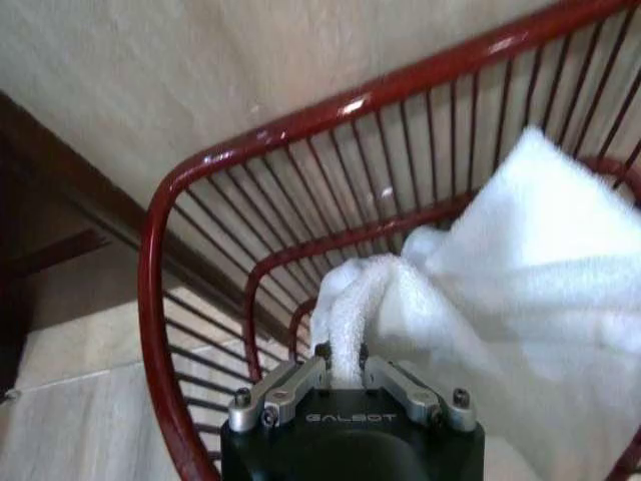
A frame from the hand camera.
- Which is farther out, the spot at column 403, row 415 or the spot at column 12, row 392?
- the spot at column 12, row 392
- what is distance of the spot at column 408, row 419 to the camera
No need to be exact.
- 13 centimetres
- distance from camera to the spot at column 400, row 415? No need to be exact.
- 13 centimetres
- In this picture, how far from the camera is the spot at column 436, row 210? No need to be exact.
- 32 centimetres
- From the spot at column 389, row 390, how far is the spot at column 294, row 124? No need to be exact.
- 15 centimetres
- Which is the far one, the spot at column 389, row 390 or the spot at column 294, row 124?
- the spot at column 294, row 124
